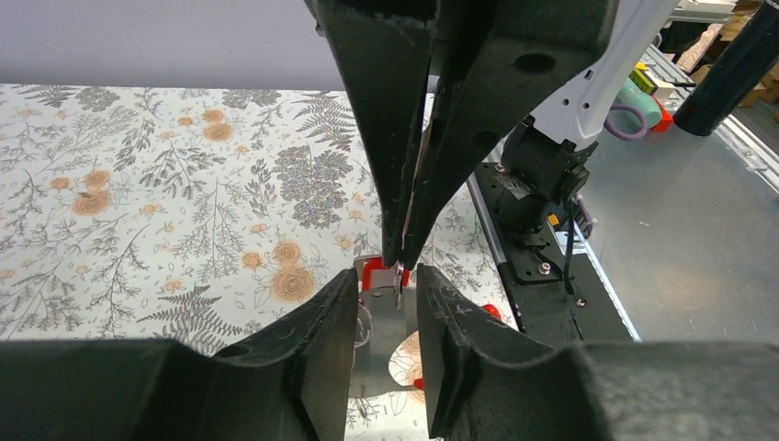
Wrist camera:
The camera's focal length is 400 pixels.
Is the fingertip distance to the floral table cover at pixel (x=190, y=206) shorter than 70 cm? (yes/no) Yes
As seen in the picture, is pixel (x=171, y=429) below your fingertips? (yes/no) Yes
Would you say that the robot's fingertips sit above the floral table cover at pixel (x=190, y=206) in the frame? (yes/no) No
